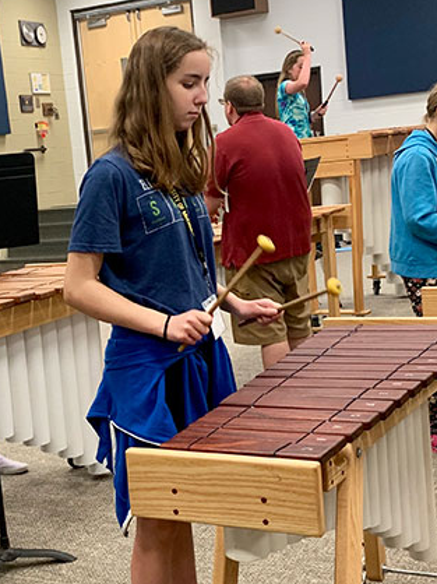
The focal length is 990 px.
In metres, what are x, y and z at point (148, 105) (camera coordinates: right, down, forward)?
(-0.16, -0.42, 2.20)

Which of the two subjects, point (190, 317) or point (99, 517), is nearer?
point (190, 317)

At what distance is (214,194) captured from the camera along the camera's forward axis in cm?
455

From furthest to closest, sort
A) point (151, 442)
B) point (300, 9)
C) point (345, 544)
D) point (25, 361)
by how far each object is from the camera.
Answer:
point (300, 9), point (25, 361), point (151, 442), point (345, 544)

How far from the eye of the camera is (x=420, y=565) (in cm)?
315

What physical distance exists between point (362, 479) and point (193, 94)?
3.02 ft

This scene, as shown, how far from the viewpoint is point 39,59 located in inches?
449

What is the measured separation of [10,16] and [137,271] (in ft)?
31.1

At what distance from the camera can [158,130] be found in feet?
7.23

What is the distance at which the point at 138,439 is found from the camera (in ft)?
7.13

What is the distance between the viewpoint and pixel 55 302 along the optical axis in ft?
11.7

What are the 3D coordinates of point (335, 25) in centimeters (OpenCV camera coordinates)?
(123, -280, 1051)

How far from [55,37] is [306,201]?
798cm

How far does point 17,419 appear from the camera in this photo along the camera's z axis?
3420mm

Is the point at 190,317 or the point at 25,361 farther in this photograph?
the point at 25,361

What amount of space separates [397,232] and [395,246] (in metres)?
0.06

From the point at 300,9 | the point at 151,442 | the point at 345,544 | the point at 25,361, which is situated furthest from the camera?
the point at 300,9

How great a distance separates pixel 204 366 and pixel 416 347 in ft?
1.62

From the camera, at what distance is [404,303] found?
7.96m

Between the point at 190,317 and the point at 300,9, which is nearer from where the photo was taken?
the point at 190,317

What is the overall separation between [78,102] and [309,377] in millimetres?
10198

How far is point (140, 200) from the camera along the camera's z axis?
2199 millimetres

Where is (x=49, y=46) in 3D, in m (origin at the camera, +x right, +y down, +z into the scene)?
(-1.99, -2.88, 11.58)
